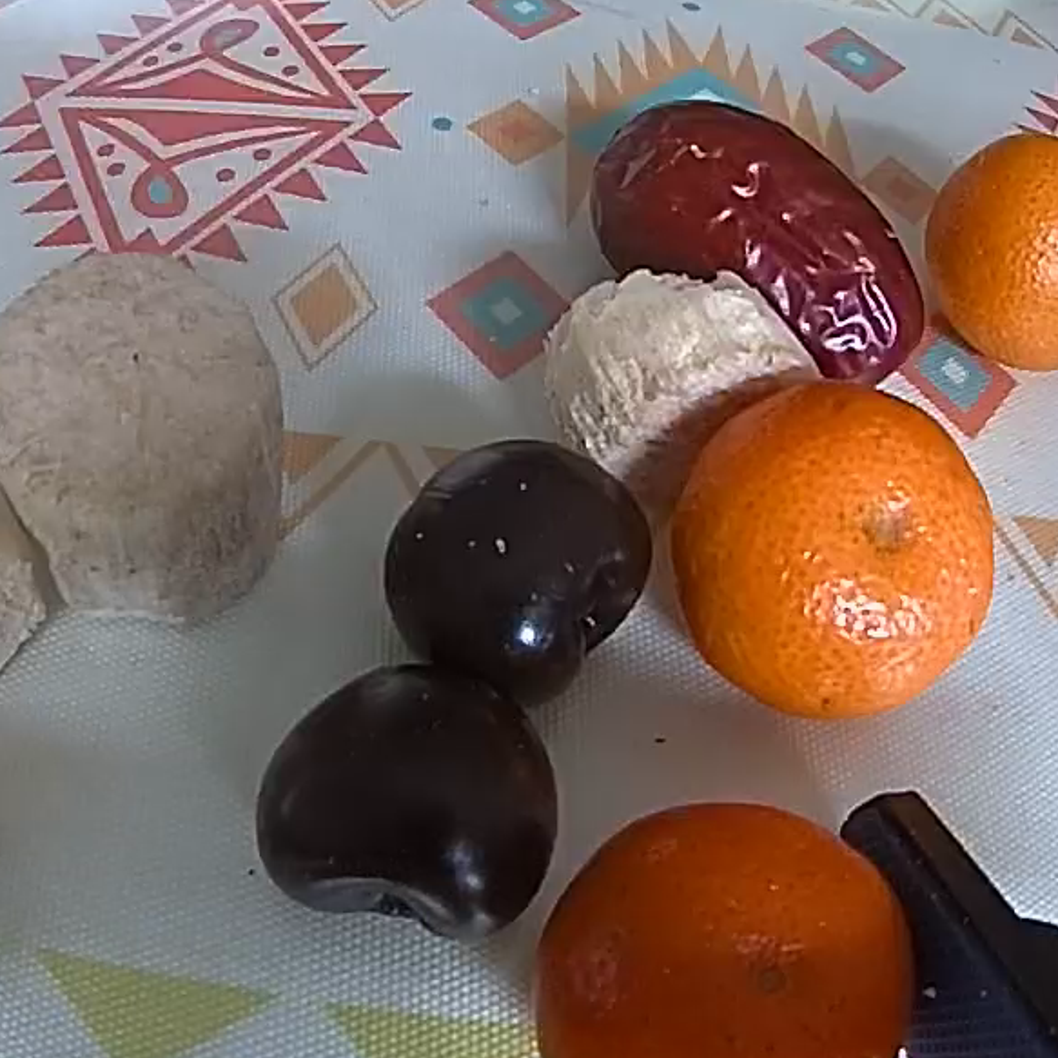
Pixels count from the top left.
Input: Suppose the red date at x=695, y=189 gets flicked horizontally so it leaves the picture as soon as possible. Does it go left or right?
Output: right
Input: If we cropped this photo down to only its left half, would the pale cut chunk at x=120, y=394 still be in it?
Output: yes
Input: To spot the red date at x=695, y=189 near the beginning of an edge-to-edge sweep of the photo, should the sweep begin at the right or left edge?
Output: right
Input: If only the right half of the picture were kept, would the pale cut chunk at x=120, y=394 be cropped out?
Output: yes
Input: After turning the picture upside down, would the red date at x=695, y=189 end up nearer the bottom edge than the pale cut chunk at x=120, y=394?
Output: yes
